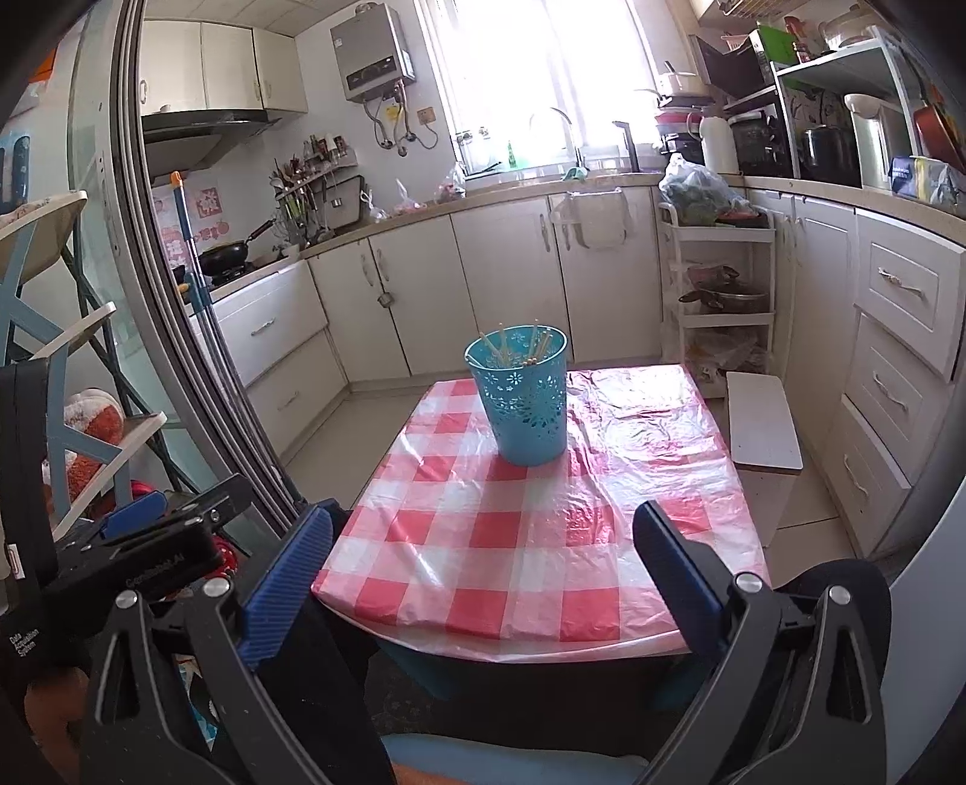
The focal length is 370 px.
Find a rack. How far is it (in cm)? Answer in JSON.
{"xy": [712, 388], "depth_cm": 109.9}
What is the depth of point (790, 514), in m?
0.688
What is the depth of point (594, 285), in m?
1.272
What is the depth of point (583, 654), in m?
0.263
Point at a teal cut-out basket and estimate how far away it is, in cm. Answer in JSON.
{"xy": [524, 399], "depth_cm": 43.6}
